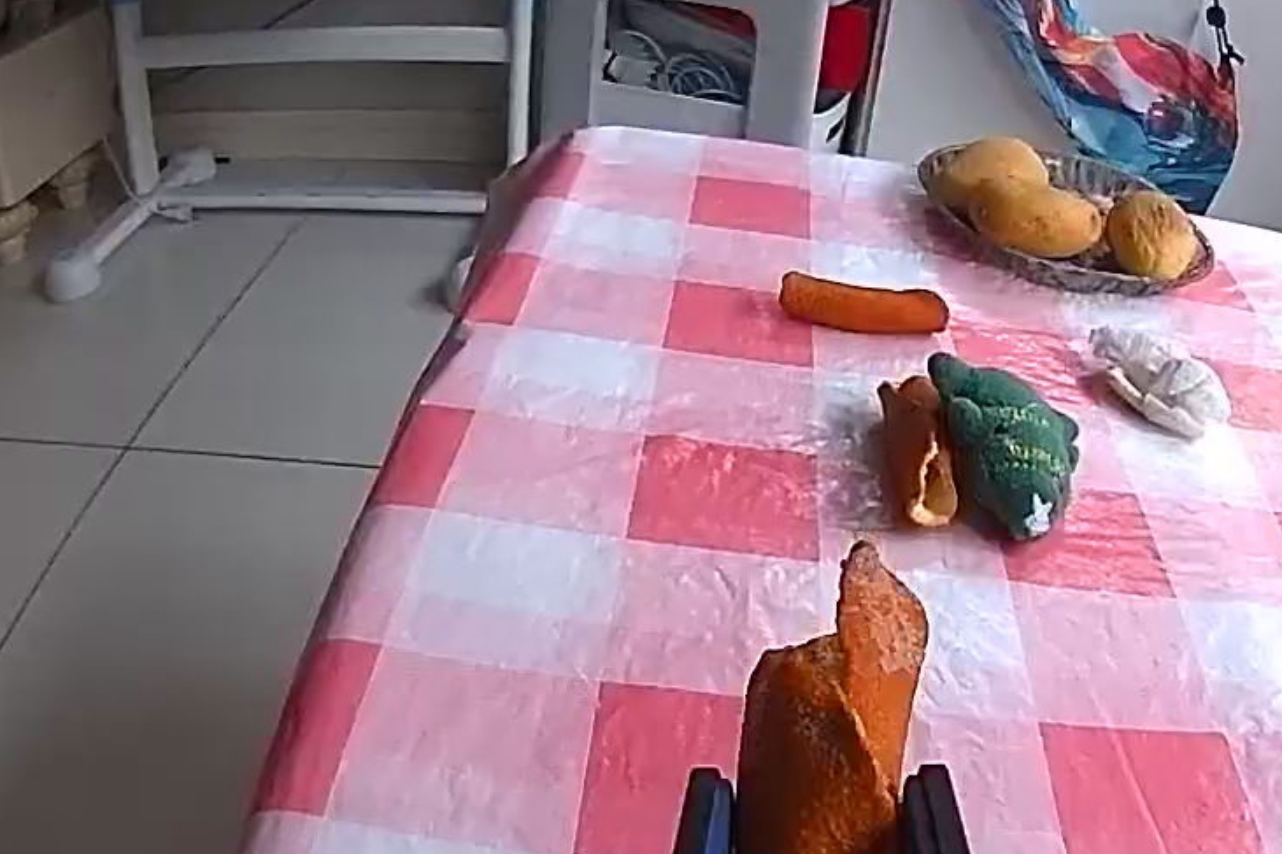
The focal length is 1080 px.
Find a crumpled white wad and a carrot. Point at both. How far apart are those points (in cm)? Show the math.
Crumpled white wad: at (1163, 384), depth ≈ 40.4 cm
Carrot: at (863, 304), depth ≈ 41.8 cm
Difference across the image ≈ 12.1 cm
Depth difference = 41.8 - 40.4 = 1.4 cm
Total distance = √(difference across the image² + depth difference²) = √(12.1² + 1.4²) = 12.2 cm
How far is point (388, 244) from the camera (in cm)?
133.5
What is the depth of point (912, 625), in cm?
13.2
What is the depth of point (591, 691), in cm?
26.2
